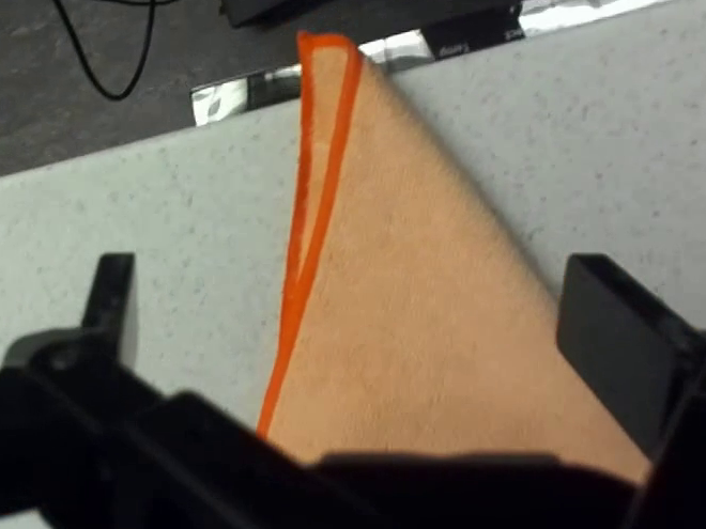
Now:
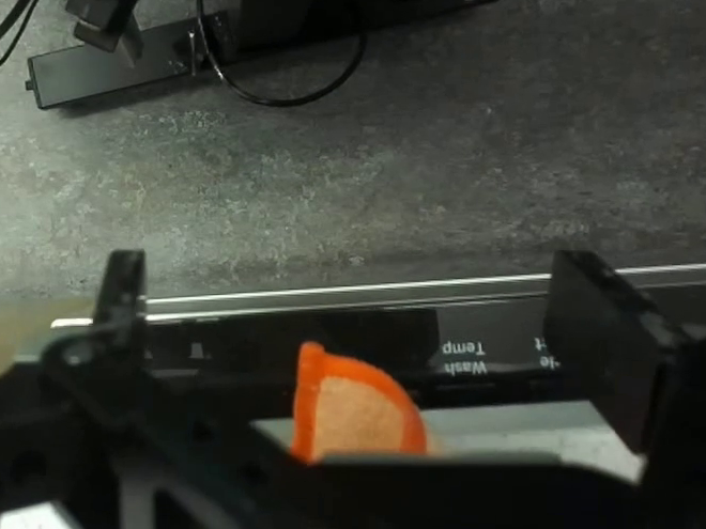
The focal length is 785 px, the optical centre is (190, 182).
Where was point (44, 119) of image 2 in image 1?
[240, 37]
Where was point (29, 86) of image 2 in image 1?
[222, 10]
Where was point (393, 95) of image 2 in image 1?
out of view
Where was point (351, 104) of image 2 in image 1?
out of view
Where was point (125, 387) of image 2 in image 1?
on the gripper
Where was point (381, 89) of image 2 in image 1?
out of view
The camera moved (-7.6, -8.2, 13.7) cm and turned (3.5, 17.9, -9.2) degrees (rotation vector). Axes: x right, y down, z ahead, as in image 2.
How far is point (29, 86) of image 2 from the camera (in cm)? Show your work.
Match in image 1: (222, 10)
Lens distortion: small
Corrected for the turn = (222, 10) rotated by (-3.5, -17.9, 9.2) degrees = (-2, 43)
Shift in y = 43 - 86 = -43 px
Pixels from centre = 43 - 182 = -139 px
Depth = (focal length * move down - pixels from centre * move ahead) / shift = (785 * (-8.2) - (-139) * 13.7) / (-43) = (-6437 - (-1904.3)) / (-43) = -4532.7 / (-43) = 105.4 cm
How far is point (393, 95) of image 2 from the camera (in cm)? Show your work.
Match in image 1: out of view, so can't triangulate
Depth by eye ≈ 108.1 cm
